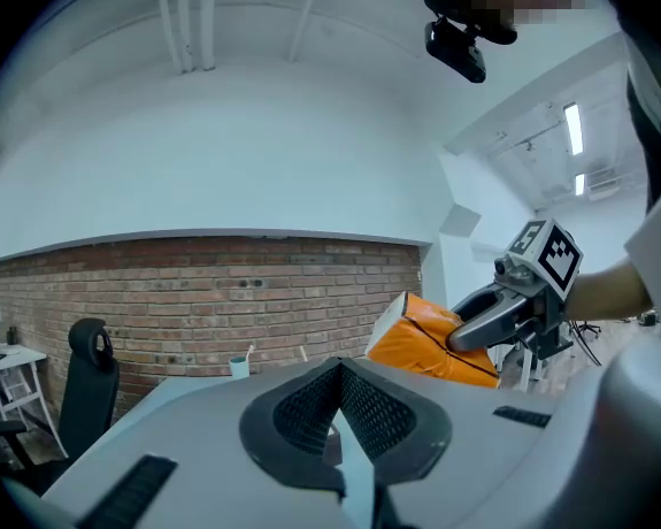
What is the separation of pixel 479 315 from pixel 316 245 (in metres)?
0.84

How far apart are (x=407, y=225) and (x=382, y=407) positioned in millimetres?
1090

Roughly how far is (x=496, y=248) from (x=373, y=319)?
1.87 m

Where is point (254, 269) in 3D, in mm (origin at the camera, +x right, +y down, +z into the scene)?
(-370, 24, 811)

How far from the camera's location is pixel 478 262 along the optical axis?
1.43 meters

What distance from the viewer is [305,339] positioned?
2.726 ft

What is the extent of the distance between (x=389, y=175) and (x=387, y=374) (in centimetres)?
119.4

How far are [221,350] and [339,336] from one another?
600mm

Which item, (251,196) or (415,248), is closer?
(251,196)

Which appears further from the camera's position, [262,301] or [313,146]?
[313,146]

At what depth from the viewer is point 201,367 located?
2.104ft

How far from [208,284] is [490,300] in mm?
963

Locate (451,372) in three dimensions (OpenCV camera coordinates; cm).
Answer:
(12.7, 11.4, 14.1)

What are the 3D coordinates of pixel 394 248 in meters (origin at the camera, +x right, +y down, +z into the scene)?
(0.431, -0.107, 1.117)

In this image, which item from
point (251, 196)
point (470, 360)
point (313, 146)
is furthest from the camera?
point (313, 146)

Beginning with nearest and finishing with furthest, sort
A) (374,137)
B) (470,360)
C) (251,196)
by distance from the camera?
(470,360), (251,196), (374,137)

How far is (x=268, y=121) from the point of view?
814 mm

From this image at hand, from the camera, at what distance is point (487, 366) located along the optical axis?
0.13 metres

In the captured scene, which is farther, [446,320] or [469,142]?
[469,142]

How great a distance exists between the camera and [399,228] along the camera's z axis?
3.201ft

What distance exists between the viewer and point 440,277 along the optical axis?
3.319ft

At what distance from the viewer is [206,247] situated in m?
0.75

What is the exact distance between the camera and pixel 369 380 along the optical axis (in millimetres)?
73
